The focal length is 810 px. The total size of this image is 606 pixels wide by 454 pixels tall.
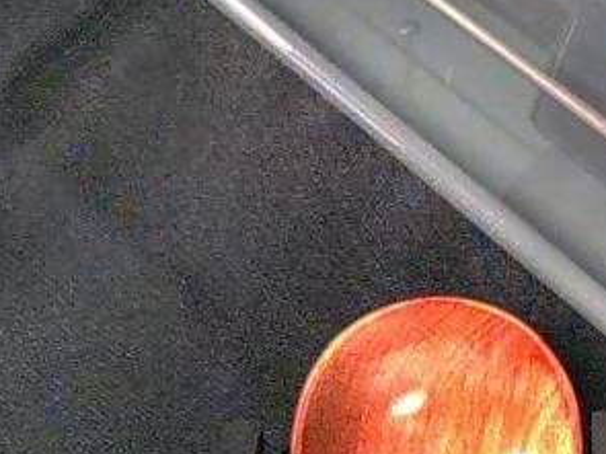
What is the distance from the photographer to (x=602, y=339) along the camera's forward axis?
0.192 m

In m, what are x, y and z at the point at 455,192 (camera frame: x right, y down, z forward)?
(0.036, -0.008, 0.186)

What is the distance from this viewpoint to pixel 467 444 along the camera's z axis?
179 mm

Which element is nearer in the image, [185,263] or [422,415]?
[422,415]

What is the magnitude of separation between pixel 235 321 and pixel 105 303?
3.2cm

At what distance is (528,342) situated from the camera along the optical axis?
0.557 feet

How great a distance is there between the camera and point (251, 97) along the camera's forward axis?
0.709 ft

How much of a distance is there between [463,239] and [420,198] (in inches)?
0.59

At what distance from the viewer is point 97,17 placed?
22.6 cm

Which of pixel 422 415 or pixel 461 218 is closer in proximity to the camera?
pixel 422 415

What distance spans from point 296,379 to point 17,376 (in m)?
0.066

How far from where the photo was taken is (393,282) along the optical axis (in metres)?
0.200

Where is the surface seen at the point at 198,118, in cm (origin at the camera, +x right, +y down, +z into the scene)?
(-2.7, -2.9, 21.6)

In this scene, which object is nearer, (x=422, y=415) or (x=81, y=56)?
(x=422, y=415)

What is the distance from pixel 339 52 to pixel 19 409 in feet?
0.382

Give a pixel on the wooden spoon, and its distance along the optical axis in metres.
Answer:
(436, 440), 0.180 metres

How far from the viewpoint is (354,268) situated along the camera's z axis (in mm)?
202

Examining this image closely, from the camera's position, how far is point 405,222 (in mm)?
203
